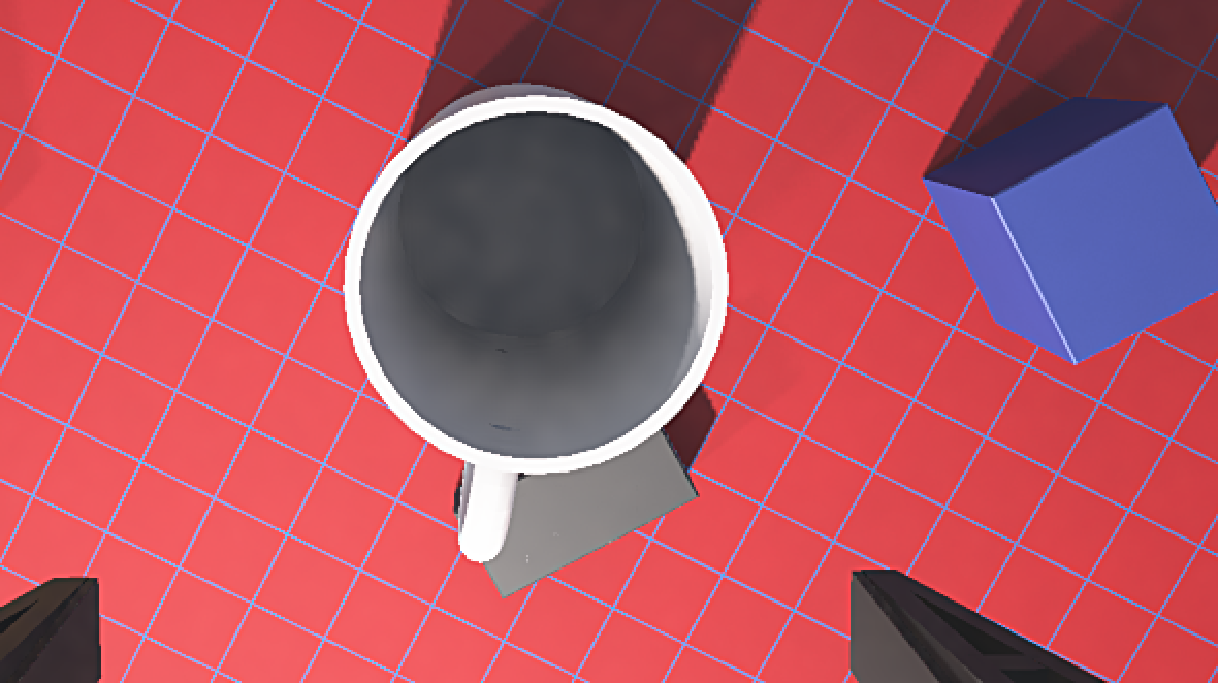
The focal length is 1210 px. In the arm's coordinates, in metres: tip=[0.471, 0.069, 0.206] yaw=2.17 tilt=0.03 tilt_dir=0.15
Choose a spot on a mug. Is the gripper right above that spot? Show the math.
Mug: at (533, 289)
Where the gripper would land: (483, 286)
Error right in the picture ≈ 0.015 m
Error up in the picture ≈ -0.002 m
Picture right, in the arm's axes = (cos(yaw), sin(yaw)) = (cos(2.17), sin(2.17)) = (-0.564, 0.826)
Picture up, in the arm's axes = (-sin(yaw), cos(yaw)) = (-0.826, -0.564)
Move = error right * picture right + error up * picture up = 0.015 * (-0.564, 0.826) + (-0.002) * (-0.826, -0.564) = (-0.007, 0.014) m
Goal = tip + move = (0.471, 0.069) + (-0.007, 0.014) = (0.464, 0.083) m
Distance to move = sqrt((-0.007)^2 + 0.014^2) = 0.016 m
Lined up (within 0.02 m)? 0.016 < 0.02, so yes
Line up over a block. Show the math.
Block: at (585, 510)
Where the gripper would land: (483, 286)
Error right in the picture ≈ 0.029 m
Error up in the picture ≈ -0.061 m
Picture right, in the arm's axes = (cos(yaw), sin(yaw)) = (cos(2.17), sin(2.17)) = (-0.564, 0.826)
Picture up, in the arm's axes = (-sin(yaw), cos(yaw)) = (-0.826, -0.564)
Move = error right * picture right + error up * picture up = 0.029 * (-0.564, 0.826) + (-0.061) * (-0.826, -0.564) = (0.034, 0.058) m
Goal = tip + move = (0.471, 0.069) + (0.034, 0.058) = (0.505, 0.127) m
Distance to move = sqrt(0.034^2 + 0.058^2) = 0.067 m
Lined up before the move (within 0.02 m)? 0.067 >= 0.02, so no
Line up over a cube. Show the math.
Cube: at (1086, 223)
Where the gripper would land: (483, 286)
Error right in the picture ≈ 0.150 m
Error up in the picture ≈ 0.023 m
Picture right, in the arm's axes = (cos(yaw), sin(yaw)) = (cos(2.17), sin(2.17)) = (-0.564, 0.826)
Picture up, in the arm's axes = (-sin(yaw), cos(yaw)) = (-0.826, -0.564)
Move = error right * picture right + error up * picture up = 0.150 * (-0.564, 0.826) + 0.023 * (-0.826, -0.564) = (-0.104, 0.111) m
Goal = tip + move = (0.471, 0.069) + (-0.104, 0.111) = (0.367, 0.180) m
Distance to move = sqrt((-0.104)^2 + 0.111^2) = 0.152 m
Lined up before the move (within 0.02 m)? 0.152 >= 0.02, so no
